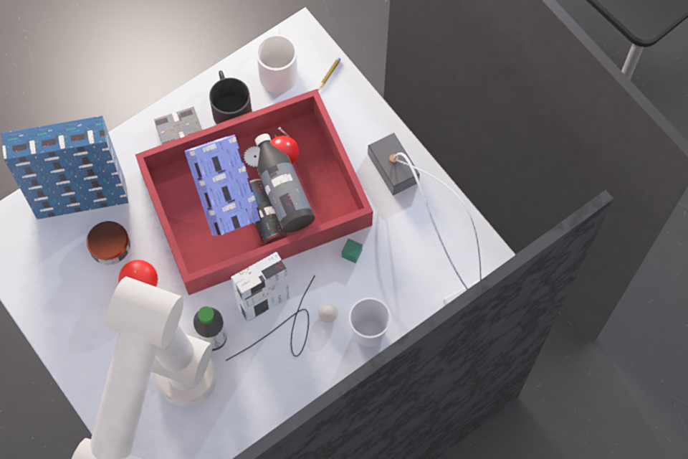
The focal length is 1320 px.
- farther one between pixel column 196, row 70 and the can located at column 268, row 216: pixel column 196, row 70
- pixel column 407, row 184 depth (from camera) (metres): 2.7
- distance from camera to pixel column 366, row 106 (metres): 2.8
